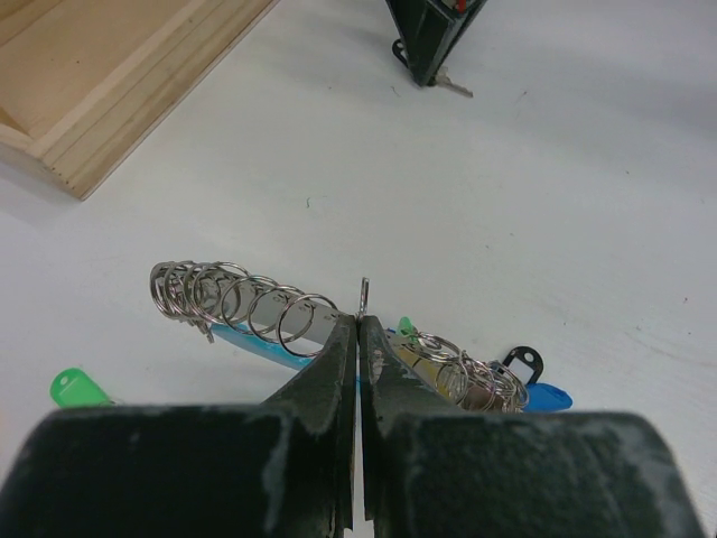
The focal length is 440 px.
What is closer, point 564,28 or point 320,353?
point 320,353

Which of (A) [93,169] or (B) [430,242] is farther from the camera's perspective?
(A) [93,169]

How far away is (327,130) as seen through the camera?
0.366m

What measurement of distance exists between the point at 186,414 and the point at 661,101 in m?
0.440

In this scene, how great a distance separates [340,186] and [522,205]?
0.449ft

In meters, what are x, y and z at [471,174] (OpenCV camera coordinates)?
(0.081, -0.072, 0.335)

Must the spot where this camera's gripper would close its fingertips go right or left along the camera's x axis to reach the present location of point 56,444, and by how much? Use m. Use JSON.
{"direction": "left", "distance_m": 0.021}

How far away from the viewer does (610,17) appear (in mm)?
409

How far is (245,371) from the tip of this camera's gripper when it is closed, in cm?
15.3

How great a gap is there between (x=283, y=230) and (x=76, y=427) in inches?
11.61

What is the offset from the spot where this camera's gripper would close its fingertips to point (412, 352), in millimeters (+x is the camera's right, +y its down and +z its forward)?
(20, 12, 15)

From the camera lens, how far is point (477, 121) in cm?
35.9

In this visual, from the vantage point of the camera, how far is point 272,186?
1.122 feet

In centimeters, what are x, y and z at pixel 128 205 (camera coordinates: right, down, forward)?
(-18.7, -4.9, 34.3)

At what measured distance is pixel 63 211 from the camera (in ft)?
1.129

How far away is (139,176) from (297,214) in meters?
0.141

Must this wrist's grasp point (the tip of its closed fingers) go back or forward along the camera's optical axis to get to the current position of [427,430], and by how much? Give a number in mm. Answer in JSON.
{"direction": "back", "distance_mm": 117}

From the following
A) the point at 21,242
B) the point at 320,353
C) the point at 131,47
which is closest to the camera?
the point at 320,353

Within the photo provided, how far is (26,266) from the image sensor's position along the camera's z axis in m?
0.323

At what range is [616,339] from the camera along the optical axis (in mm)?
270

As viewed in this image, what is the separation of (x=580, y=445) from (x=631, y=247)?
31.5 cm

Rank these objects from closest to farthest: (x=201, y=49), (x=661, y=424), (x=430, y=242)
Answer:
(x=661, y=424)
(x=430, y=242)
(x=201, y=49)

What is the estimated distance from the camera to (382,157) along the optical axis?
348 mm

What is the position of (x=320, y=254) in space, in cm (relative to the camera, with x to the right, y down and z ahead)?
(-3.1, -0.9, 31.1)

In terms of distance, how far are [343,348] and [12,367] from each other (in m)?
0.292

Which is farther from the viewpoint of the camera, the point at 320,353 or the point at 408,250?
the point at 408,250

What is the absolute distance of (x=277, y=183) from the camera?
34.3 cm
